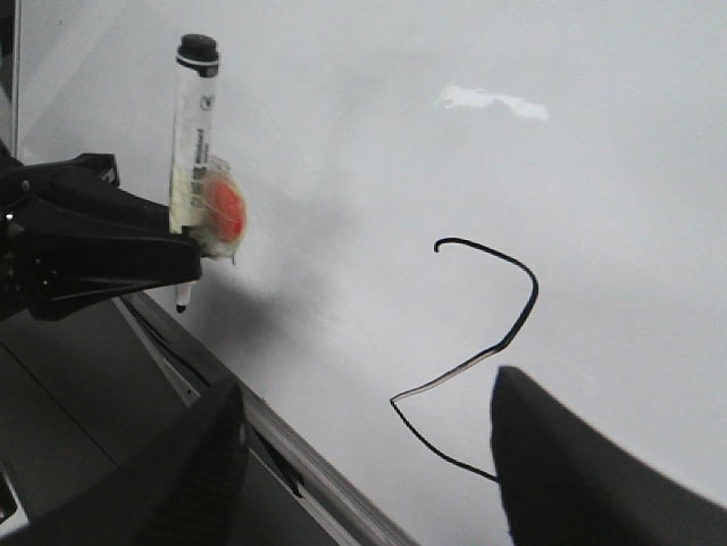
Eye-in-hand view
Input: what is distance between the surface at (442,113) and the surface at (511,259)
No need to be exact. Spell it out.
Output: seven centimetres
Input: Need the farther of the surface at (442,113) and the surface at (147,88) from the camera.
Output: the surface at (147,88)
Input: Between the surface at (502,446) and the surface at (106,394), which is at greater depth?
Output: the surface at (106,394)
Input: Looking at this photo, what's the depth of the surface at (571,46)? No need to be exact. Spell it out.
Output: twenty-one centimetres
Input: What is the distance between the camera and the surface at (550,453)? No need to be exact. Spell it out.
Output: eight centimetres
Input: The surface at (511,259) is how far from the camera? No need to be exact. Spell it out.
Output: twenty-four centimetres
